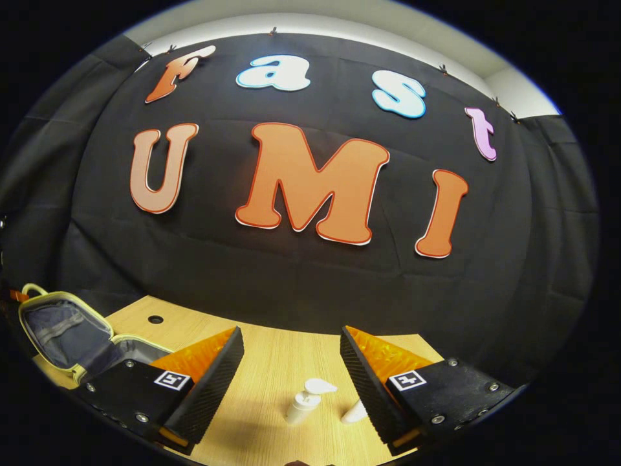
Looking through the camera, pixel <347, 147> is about 0.49 m away.
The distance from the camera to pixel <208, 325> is 0.55 m.
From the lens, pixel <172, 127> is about 0.45 m away.
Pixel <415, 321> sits 0.63 m from the camera.
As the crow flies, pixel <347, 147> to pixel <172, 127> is 0.52 m.
